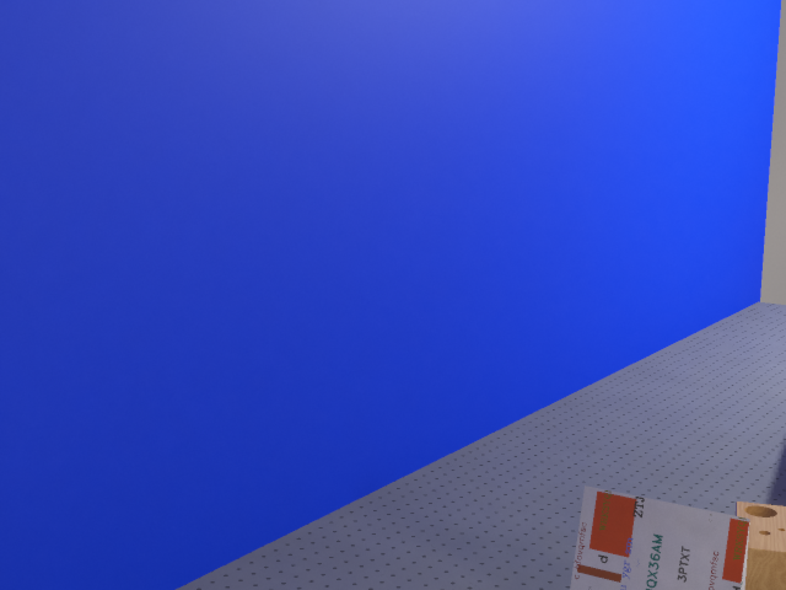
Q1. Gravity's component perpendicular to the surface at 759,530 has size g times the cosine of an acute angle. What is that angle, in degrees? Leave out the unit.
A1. 3

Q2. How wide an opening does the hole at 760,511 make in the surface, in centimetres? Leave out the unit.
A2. 2

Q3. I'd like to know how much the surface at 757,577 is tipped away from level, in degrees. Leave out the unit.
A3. 90

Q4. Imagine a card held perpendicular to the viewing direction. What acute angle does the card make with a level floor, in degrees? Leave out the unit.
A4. 80

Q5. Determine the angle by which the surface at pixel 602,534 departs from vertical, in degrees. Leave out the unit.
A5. 15

